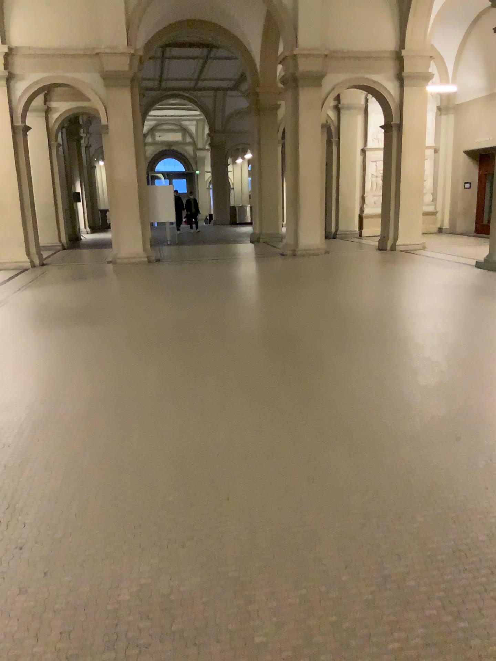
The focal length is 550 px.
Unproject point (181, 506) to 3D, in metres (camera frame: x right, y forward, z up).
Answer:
(-0.33, 2.71, -0.90)

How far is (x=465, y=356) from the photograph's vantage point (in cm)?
499

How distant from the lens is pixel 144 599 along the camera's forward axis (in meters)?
2.08

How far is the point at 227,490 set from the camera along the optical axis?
9.31 feet

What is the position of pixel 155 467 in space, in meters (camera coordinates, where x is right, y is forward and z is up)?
(-0.52, 3.09, -0.81)

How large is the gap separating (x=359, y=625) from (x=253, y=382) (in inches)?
106

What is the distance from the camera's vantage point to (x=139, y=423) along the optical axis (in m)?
3.72

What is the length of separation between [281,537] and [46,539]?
106cm

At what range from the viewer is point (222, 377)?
4688 mm

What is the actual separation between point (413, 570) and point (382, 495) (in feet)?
1.83

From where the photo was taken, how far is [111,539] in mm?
2449

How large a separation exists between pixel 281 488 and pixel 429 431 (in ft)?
3.85

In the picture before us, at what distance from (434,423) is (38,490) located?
8.00ft

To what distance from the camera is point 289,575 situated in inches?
86.2

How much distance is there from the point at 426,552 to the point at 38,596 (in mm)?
1576

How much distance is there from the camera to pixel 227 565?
2260mm

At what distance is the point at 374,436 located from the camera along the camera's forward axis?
135 inches

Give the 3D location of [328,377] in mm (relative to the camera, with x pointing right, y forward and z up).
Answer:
(679, 4586, -450)
